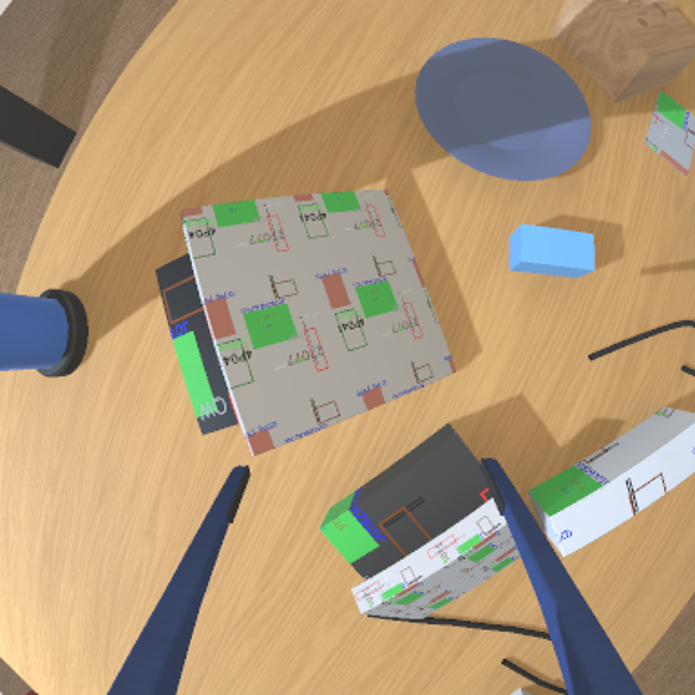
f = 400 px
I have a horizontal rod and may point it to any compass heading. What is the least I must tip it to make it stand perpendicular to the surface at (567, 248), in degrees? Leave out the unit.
90
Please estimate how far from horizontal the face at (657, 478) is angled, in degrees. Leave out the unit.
0
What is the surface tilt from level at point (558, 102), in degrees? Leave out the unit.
23
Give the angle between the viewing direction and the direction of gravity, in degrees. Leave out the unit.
8
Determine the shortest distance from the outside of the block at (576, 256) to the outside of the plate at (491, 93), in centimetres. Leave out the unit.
4.1
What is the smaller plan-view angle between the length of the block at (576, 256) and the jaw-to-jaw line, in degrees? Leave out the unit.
6
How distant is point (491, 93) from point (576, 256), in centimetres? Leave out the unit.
16.3
